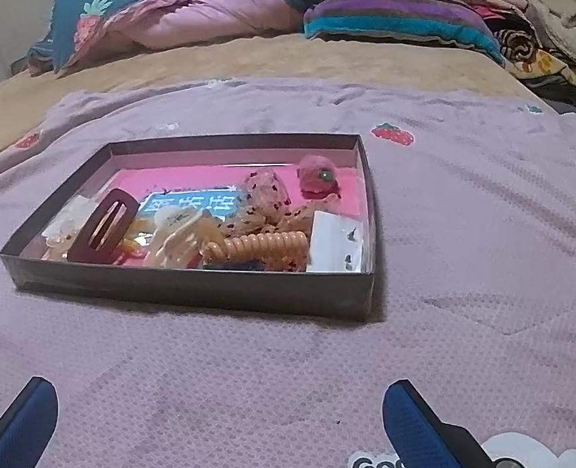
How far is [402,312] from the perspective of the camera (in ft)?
0.870

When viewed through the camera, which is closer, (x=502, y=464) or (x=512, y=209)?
(x=502, y=464)

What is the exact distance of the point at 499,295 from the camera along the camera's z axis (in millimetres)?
270

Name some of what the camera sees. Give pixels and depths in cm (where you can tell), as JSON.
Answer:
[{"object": "white card", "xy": [338, 245], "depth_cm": 29.3}, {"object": "spotted fabric scrunchie", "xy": [265, 205], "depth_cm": 32.9}, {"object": "orange spiral hair tie", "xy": [265, 248]}]

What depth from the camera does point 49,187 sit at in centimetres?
43.5

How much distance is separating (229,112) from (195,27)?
835 millimetres

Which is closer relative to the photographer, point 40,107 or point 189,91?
point 189,91

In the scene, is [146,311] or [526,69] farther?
[526,69]

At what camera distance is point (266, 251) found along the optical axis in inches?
10.78

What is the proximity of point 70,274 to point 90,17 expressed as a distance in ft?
4.141

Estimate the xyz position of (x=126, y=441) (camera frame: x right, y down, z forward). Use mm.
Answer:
(-88, 116, 191)

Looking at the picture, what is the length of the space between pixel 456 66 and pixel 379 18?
0.331 meters

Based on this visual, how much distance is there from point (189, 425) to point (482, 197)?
33.8 cm

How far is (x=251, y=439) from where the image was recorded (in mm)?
196

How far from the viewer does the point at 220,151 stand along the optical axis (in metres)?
0.453

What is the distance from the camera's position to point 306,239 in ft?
0.985

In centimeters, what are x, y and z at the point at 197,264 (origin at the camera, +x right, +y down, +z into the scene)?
(-6.9, 2.3, 30.4)

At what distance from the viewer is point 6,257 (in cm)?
27.8
